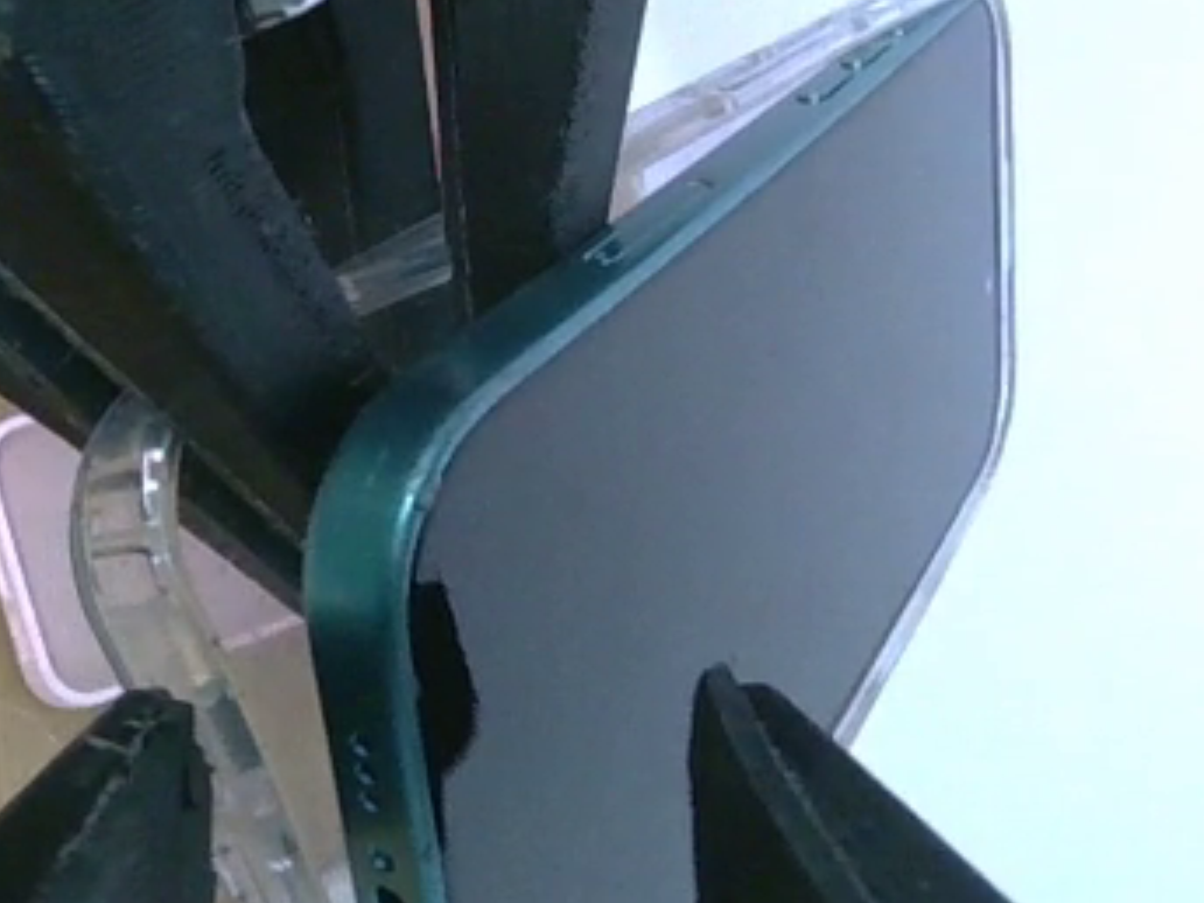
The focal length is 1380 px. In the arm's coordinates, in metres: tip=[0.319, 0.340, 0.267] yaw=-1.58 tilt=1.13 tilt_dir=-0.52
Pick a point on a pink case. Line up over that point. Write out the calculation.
Pink case: pixel (15, 463)
Spot straight below the gripper: (453, 763)
Error right in the image ≈ 0.087 m (measured parallel to the ground, though from here the point appears left of the landing spot)
Error up in the image ≈ 0.102 m
Image right, in the arm's axes = (cos(yaw), sin(yaw)) = (cos(-1.58), sin(-1.58)) = (-0.009, -1.000)
Image up, in the arm's axes = (-sin(yaw), cos(yaw)) = (1.000, -0.009)
Move = error right × image right + error up × image up = 0.087 × (-0.009, -1.000) + 0.102 × (1.000, -0.009) = (0.101, -0.088) m
New position = tip + move = (0.319, 0.340) + (0.101, -0.088) = (0.420, 0.252) m
Distance to move = √(0.101² + (-0.088)²) = 0.134 m
Already lined up (within 0.02 m)? 0.134 ≥ 0.02, so no
